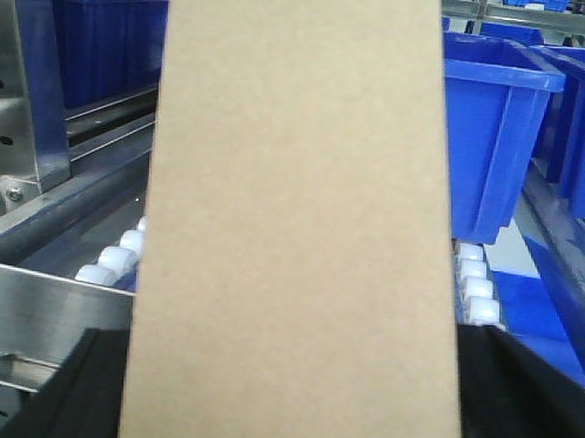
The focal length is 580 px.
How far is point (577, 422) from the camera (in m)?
0.08
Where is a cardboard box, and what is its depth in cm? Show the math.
Location: (295, 238)
Endpoints: (148, 225), (449, 225)
Apparent span = 449 - 148 = 301 px
Real span: about 4.6 cm
Distance = focal length * real span / apparent span = 580 * 4.6 / 301 = 8.9 cm
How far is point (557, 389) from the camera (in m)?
0.09
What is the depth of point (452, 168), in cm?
57.1
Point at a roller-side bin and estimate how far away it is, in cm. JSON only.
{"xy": [501, 133], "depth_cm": 54.5}
